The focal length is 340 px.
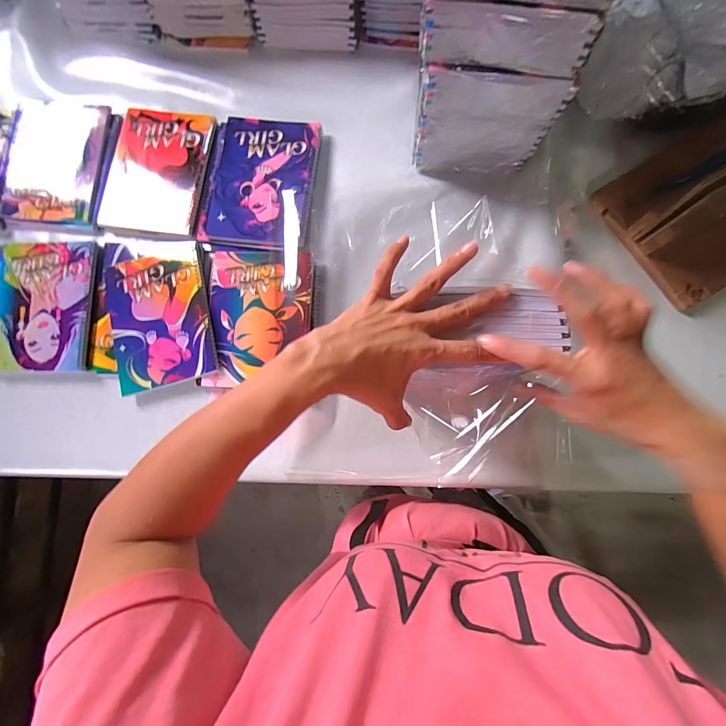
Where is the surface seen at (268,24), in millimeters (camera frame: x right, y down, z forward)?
(-143, -515, 516)

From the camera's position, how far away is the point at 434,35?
0.324 metres

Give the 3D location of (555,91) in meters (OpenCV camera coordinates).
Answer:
(0.202, -0.284, 0.354)

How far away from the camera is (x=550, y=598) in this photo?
0.698 feet

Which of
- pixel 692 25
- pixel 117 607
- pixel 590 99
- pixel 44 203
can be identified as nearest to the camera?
pixel 117 607

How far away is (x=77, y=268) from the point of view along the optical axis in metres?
0.501

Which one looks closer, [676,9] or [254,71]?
[676,9]

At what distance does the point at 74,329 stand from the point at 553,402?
0.615 metres

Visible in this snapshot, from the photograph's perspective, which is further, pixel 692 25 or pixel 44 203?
pixel 44 203

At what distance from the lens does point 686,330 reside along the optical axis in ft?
1.497

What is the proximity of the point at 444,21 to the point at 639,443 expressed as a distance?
0.398 meters

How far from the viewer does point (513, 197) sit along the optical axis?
500 millimetres

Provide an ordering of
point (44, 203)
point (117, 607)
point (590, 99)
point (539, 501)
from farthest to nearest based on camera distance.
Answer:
point (539, 501) → point (44, 203) → point (590, 99) → point (117, 607)

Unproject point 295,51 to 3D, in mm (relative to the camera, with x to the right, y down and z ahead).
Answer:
(-109, -504, 547)

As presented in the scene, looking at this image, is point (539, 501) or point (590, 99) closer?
point (590, 99)

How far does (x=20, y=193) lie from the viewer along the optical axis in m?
0.520

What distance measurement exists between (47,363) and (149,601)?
1.487ft

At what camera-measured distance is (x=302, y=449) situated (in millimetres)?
470

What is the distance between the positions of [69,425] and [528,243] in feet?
2.602

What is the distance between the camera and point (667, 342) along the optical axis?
0.462 m

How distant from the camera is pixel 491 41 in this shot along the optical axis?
322mm

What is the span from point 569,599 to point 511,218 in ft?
1.531

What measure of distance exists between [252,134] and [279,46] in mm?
169
